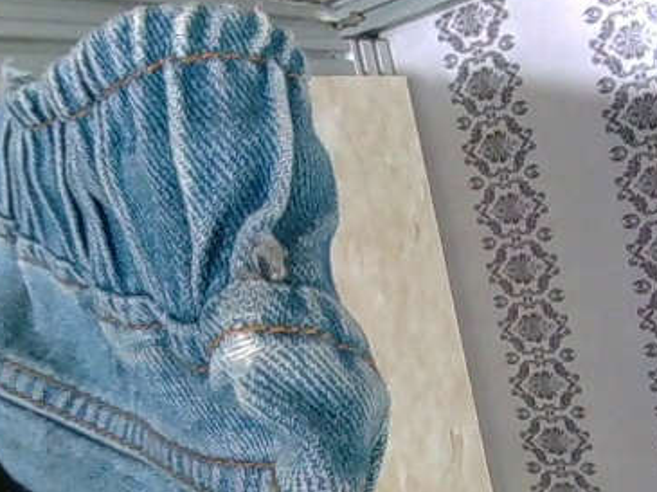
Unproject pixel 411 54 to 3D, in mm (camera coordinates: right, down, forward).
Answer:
(81, -187, 714)

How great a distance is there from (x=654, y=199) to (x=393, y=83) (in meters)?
0.255

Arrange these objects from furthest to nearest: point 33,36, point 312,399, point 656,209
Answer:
point 656,209 → point 33,36 → point 312,399

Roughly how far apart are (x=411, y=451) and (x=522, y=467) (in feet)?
0.582

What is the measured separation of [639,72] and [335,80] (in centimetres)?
25.4

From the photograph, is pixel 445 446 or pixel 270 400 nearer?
pixel 270 400

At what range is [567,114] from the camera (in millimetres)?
645

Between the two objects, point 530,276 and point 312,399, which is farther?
point 530,276

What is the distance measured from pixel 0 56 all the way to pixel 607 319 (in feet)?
1.778

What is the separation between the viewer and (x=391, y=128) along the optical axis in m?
0.671

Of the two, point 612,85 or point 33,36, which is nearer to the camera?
point 33,36

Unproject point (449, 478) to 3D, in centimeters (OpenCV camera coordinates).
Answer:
(11.5, 22.2, 66.6)

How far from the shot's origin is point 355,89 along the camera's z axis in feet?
2.065

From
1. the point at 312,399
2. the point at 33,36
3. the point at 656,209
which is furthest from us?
the point at 656,209

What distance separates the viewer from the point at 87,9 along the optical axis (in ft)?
1.453

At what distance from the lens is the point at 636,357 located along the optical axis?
649 millimetres

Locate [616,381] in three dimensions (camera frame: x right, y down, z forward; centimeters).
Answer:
(27.0, 12.7, 66.3)

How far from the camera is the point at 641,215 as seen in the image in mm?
626

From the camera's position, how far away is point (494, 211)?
2.287ft

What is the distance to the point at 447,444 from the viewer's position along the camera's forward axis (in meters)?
0.672

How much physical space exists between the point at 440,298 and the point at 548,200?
0.446 feet

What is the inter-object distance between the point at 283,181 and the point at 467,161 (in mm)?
621

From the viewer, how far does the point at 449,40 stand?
691mm
